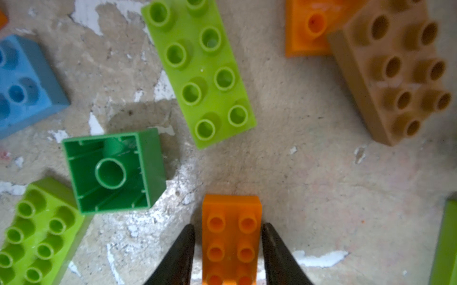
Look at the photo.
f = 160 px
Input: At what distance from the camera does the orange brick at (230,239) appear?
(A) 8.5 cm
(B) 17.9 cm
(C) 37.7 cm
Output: A
